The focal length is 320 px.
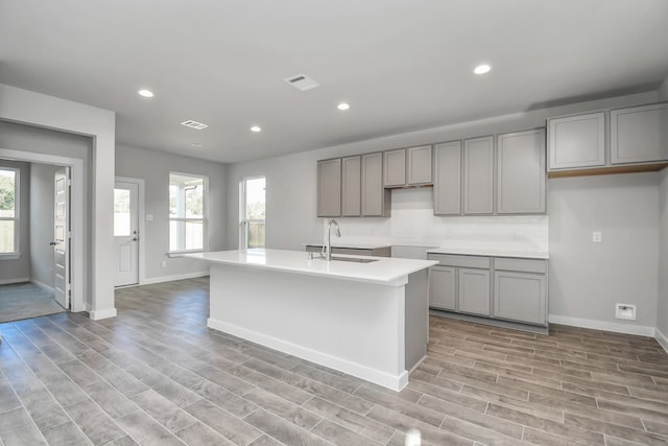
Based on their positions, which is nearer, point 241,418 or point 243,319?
point 241,418

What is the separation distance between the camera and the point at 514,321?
12.0 ft

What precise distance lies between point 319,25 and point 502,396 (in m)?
2.93

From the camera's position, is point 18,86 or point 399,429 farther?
point 18,86

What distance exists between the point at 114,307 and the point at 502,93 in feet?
17.8

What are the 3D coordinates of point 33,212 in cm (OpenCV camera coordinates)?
(-582, -20, 620)

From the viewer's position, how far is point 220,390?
2.34 meters

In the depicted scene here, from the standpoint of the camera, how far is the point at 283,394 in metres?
2.28

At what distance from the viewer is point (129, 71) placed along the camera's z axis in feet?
9.83

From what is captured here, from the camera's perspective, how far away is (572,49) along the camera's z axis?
8.38 ft

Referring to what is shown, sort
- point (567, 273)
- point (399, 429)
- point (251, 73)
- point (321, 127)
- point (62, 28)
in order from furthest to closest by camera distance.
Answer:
point (321, 127) > point (567, 273) > point (251, 73) > point (62, 28) > point (399, 429)

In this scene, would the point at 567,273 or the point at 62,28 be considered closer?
the point at 62,28

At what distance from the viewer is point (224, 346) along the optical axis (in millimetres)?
3146

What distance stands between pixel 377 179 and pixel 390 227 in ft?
2.65

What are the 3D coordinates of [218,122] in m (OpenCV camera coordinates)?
(-1.63, -1.41, 4.50)

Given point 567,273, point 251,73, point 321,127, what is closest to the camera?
point 251,73

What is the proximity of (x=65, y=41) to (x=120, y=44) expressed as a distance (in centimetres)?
41

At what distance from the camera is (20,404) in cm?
216

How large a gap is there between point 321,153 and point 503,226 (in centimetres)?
335

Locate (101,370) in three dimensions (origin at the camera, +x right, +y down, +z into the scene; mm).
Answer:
(-1924, 1219, 2646)

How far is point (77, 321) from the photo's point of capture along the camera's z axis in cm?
393

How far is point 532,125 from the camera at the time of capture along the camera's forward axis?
157 inches

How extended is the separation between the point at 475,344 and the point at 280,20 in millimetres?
3342
